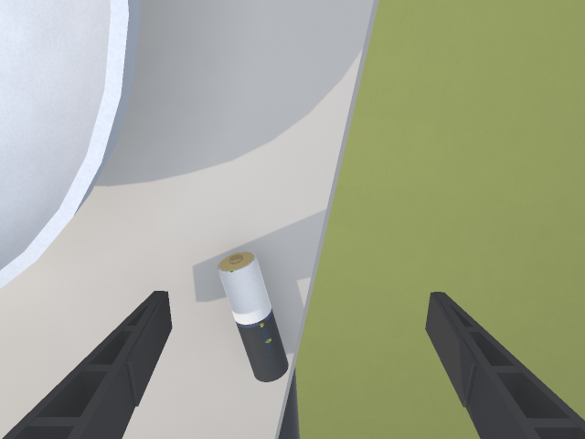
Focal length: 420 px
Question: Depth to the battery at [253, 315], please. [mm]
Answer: It's roughly 149 mm from the lens.

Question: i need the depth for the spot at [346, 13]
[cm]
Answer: 12.6 cm or so.

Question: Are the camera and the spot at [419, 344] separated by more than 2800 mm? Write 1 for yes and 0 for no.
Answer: 0

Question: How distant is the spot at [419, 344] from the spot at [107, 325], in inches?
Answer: Somewhere around 51.9 in.

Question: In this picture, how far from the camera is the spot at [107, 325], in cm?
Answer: 16.5 cm.

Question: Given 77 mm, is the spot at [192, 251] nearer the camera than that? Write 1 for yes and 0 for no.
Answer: 0

